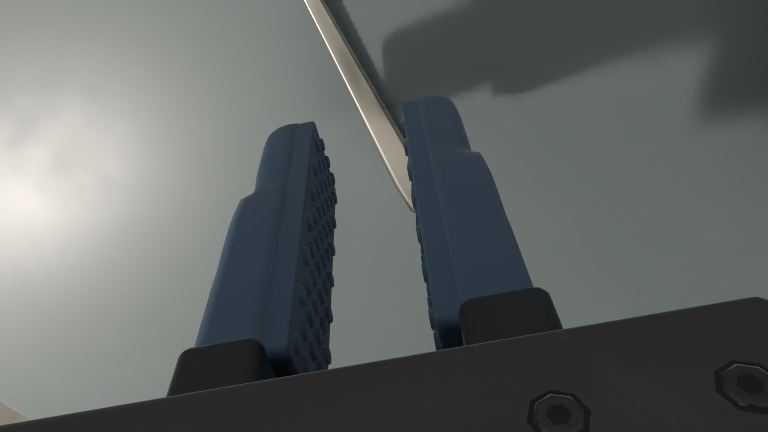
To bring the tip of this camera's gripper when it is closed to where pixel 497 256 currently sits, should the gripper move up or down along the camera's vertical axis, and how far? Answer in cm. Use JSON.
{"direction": "down", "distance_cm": 1.9}

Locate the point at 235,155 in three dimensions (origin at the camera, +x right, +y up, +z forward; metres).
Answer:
(-0.039, 0.016, 0.149)

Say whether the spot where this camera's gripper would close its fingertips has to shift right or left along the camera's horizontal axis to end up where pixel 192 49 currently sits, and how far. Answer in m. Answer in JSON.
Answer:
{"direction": "left", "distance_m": 0.042}

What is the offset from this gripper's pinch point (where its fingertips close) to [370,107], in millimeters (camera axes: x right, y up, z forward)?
(0, 12, 18)

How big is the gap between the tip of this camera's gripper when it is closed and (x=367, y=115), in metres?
0.022

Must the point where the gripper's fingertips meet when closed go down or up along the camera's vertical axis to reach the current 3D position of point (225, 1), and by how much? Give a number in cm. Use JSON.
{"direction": "up", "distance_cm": 3.5}

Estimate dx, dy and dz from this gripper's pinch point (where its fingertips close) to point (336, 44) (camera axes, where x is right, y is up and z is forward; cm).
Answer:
(-0.7, 2.5, 1.1)

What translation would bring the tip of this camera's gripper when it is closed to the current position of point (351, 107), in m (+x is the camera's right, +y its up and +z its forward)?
(-0.004, 0.013, 0.021)

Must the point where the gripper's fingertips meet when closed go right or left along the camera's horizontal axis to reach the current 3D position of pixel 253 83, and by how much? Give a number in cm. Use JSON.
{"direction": "left", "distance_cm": 2.8}

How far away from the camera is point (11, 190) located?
0.157 meters

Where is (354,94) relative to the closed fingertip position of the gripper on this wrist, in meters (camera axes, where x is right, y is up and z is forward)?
(-0.003, 0.015, 0.017)

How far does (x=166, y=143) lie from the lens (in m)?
0.148

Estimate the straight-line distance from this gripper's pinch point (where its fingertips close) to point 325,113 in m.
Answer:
0.027

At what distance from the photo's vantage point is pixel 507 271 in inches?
2.71

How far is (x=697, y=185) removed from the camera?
14.7 centimetres

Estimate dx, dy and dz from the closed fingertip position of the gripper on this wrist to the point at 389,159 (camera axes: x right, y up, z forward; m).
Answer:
(0.005, 0.000, 0.025)

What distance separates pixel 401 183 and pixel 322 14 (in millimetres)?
46

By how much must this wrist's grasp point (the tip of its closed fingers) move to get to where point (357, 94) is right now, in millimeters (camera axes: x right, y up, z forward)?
(-3, 15, 17)
